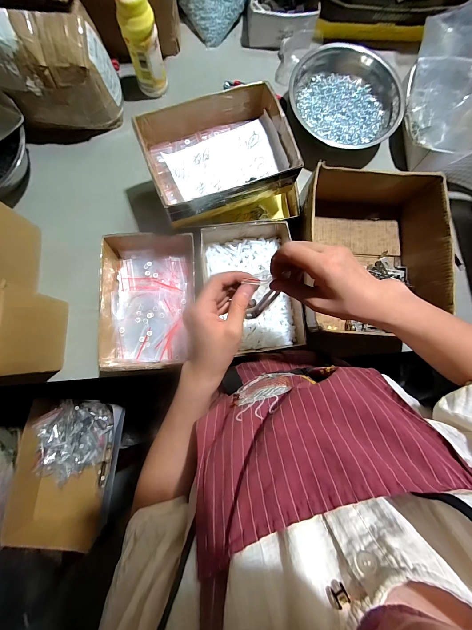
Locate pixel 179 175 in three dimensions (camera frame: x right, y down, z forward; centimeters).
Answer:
(-10.4, -25.5, 46.2)

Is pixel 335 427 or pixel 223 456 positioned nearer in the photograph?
pixel 335 427

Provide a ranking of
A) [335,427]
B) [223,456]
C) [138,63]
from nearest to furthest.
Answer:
[335,427] < [223,456] < [138,63]

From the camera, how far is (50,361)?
46.6 centimetres

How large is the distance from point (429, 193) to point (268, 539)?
0.617m

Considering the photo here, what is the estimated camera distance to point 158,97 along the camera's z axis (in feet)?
1.929

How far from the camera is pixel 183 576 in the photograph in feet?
0.637

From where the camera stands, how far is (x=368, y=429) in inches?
8.75

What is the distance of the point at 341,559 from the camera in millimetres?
171

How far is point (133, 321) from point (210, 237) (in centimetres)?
22.7

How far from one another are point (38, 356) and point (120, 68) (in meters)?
0.672

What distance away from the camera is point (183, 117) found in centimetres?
45.5

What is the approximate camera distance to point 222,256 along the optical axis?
53.4cm

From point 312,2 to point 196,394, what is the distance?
0.886 m

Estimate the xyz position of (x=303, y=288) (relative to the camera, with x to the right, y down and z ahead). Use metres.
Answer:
(0.080, -0.031, 0.300)

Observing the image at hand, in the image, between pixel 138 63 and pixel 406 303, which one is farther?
pixel 138 63

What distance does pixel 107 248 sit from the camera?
481 mm

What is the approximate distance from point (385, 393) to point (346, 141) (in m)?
0.564

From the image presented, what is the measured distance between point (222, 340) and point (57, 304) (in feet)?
1.219

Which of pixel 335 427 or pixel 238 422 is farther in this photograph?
pixel 238 422

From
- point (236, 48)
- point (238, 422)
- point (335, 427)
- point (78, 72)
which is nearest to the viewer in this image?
point (335, 427)

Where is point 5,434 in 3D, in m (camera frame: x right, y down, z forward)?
(-0.618, 0.321, 0.678)

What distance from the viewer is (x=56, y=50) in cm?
42.3
